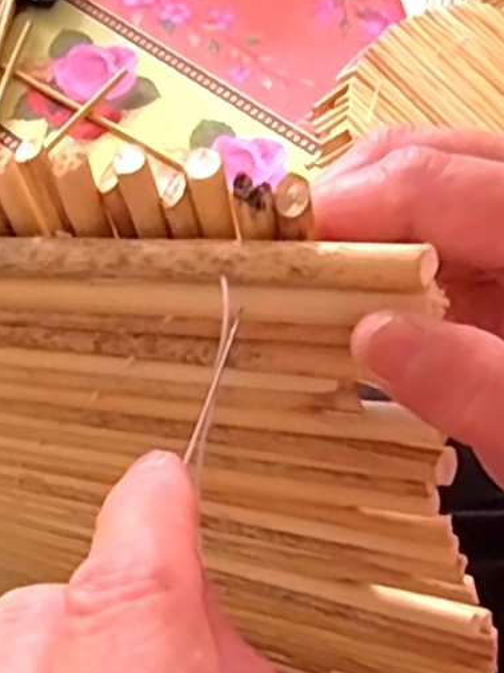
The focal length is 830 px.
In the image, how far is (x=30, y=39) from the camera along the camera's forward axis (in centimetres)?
99.5

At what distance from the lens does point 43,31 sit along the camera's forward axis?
1.004 meters

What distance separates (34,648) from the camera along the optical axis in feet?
0.385

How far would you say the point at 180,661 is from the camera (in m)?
0.107

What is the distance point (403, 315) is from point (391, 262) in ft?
0.034

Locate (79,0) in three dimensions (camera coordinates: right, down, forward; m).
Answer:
(-0.224, -0.435, 1.041)

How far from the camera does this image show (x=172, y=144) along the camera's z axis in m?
0.953

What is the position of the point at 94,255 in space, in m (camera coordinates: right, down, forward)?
(-0.034, -0.017, 0.172)

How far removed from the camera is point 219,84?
100.4 cm

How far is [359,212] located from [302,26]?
0.964 m

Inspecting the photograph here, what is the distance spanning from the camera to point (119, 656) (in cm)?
10.6

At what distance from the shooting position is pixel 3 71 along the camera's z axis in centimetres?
96.9

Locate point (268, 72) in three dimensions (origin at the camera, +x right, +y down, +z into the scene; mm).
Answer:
(18, -324, 1019)

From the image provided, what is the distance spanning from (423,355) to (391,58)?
0.790 m

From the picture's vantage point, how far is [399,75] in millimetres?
877
